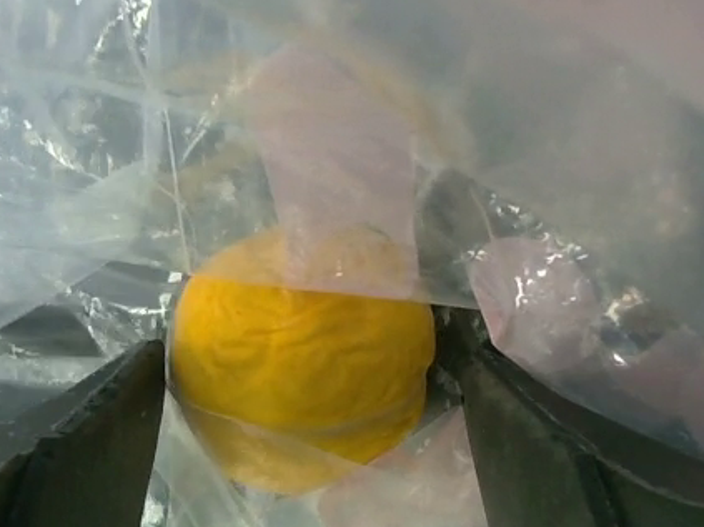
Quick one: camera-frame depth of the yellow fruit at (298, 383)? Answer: The camera is 12.2 cm from the yellow fruit at (298, 383).
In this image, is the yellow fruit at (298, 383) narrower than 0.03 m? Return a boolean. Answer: False
